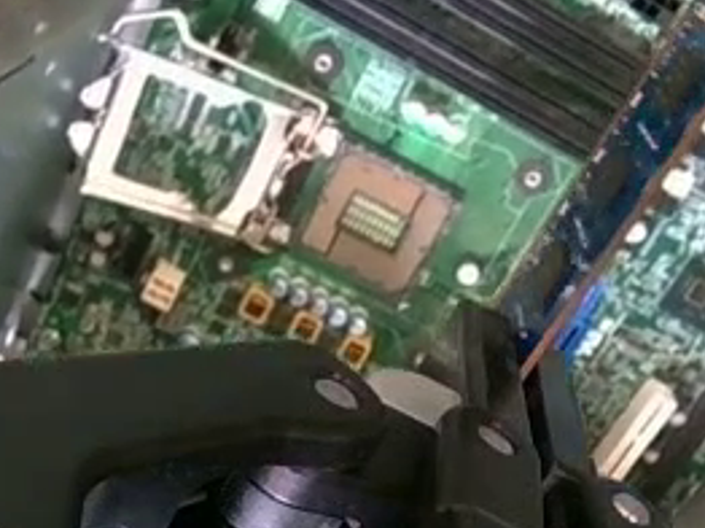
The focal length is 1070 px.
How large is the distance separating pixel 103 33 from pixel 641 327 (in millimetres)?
196

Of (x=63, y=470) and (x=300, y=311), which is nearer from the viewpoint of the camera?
(x=63, y=470)

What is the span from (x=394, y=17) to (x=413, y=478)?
0.231 m

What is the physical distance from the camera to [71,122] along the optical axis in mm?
333

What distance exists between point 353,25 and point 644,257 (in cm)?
12.1

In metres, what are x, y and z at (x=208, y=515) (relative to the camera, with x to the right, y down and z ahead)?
(-0.014, 0.025, 0.105)

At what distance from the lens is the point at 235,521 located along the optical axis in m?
0.105

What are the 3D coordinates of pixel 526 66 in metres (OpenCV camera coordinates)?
(0.053, -0.059, 0.331)

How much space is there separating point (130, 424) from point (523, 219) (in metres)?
0.273

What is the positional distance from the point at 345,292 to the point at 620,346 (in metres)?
0.098

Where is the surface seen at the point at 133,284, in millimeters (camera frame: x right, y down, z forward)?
(-73, 8, 371)

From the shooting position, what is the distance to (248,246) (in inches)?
14.23

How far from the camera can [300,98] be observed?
13.46 inches

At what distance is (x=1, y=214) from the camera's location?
0.976 ft

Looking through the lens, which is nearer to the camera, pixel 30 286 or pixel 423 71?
pixel 423 71

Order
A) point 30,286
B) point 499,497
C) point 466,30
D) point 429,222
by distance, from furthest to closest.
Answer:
point 30,286, point 429,222, point 466,30, point 499,497

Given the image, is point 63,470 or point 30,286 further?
point 30,286

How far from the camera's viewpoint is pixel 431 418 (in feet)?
0.419

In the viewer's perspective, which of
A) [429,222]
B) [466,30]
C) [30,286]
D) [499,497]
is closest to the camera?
[499,497]

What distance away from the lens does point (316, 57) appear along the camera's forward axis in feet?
1.111

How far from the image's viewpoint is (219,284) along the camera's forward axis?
0.369m

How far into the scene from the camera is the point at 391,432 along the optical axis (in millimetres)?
121

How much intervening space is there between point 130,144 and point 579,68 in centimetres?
14.2
